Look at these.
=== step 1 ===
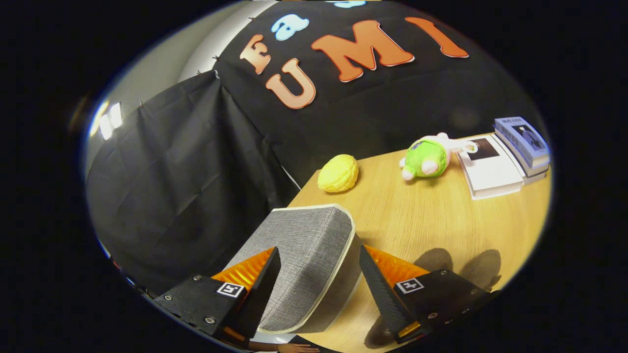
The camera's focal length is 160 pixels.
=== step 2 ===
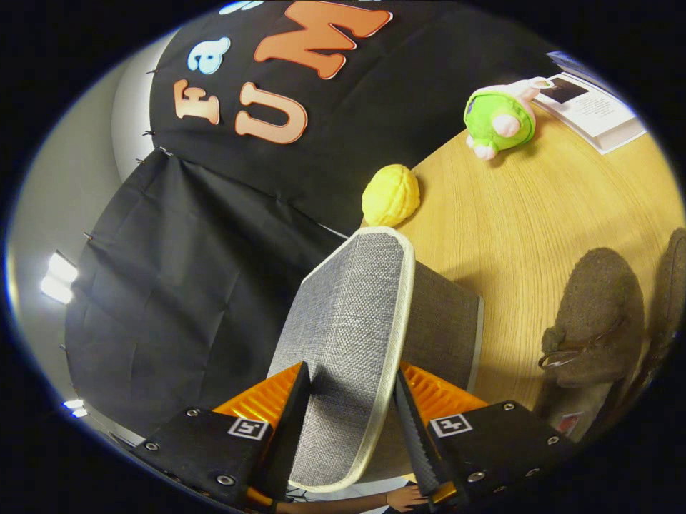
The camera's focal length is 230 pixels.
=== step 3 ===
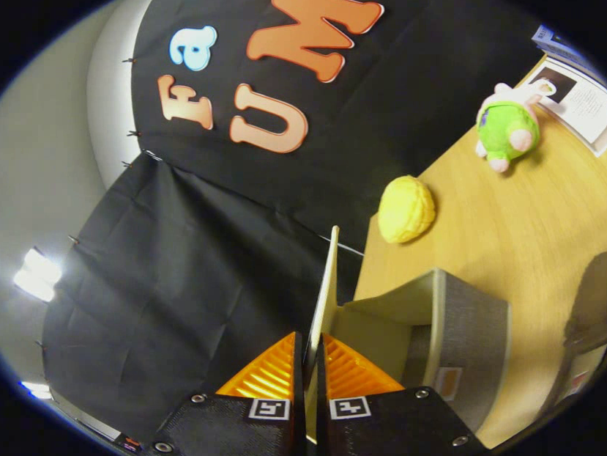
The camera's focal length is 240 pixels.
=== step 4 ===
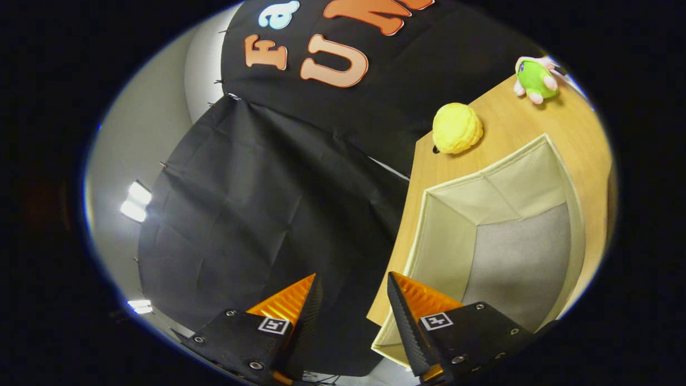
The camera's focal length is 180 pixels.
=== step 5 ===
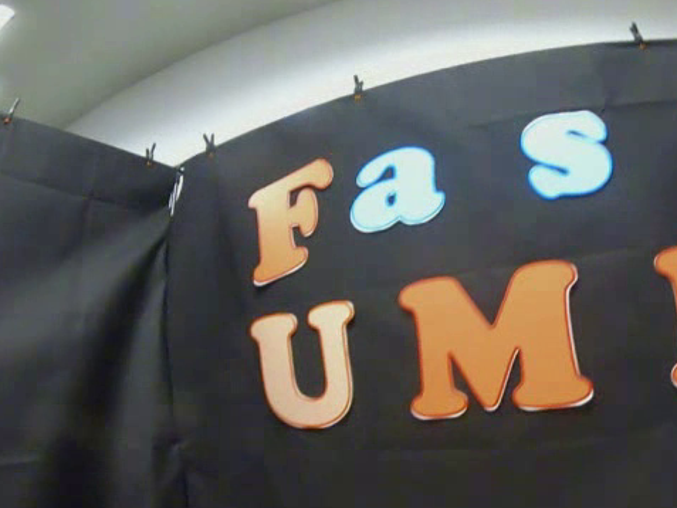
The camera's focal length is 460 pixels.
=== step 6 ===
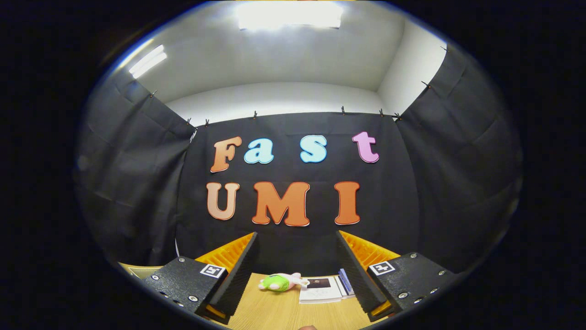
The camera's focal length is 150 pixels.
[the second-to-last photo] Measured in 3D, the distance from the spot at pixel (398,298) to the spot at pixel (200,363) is 0.60 m.
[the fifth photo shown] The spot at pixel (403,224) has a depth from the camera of 1.08 m.
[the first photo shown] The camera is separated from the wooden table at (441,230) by 0.25 m.
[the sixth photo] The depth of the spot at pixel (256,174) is 1.04 m.
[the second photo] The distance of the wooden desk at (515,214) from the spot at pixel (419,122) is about 0.49 m.
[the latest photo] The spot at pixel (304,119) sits 1.26 m from the camera.
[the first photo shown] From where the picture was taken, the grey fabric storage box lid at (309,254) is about 0.19 m away.
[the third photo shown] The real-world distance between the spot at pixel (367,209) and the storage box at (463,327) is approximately 0.83 m.
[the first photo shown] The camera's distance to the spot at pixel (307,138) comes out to 0.91 m.
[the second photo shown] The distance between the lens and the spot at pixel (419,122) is 0.55 m.
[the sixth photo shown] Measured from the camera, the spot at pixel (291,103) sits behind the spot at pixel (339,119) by 0.56 m.
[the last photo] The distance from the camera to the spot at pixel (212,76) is 1.71 m.
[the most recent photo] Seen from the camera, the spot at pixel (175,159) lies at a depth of 1.02 m.
